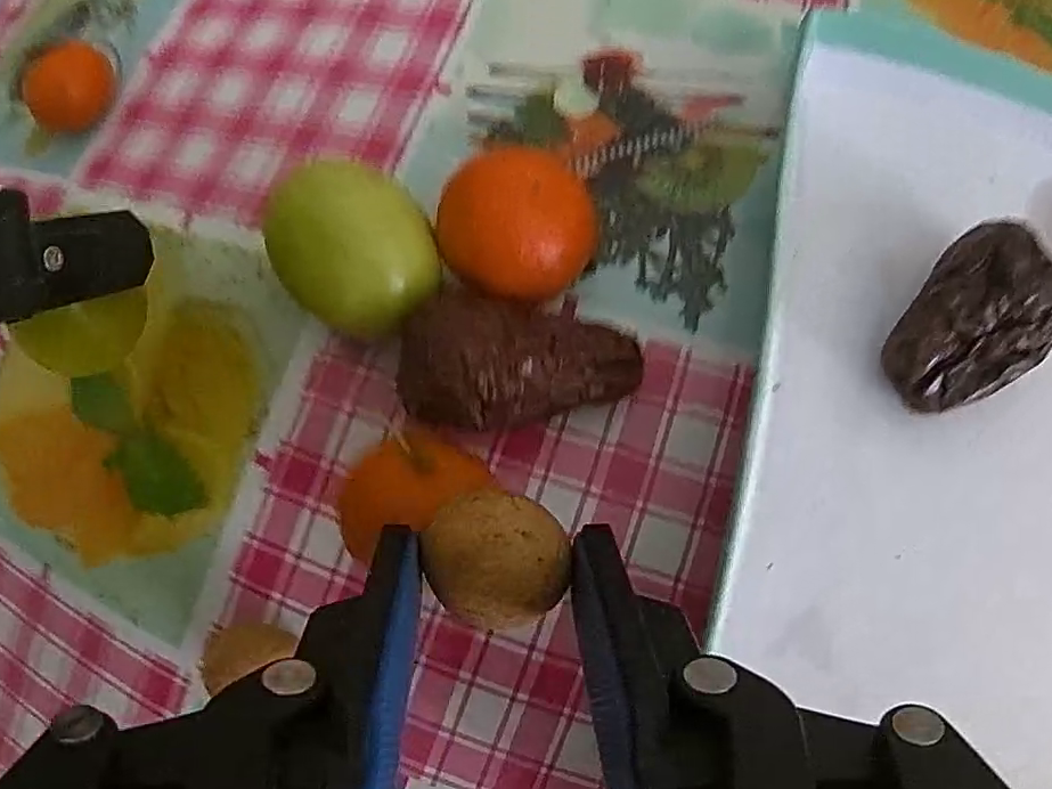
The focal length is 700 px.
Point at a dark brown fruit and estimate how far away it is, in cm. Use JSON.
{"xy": [981, 320], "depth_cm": 12.8}
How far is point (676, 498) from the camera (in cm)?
15.7
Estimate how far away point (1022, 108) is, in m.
0.15
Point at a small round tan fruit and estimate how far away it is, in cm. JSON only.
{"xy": [494, 552], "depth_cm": 11.3}
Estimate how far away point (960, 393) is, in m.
0.13
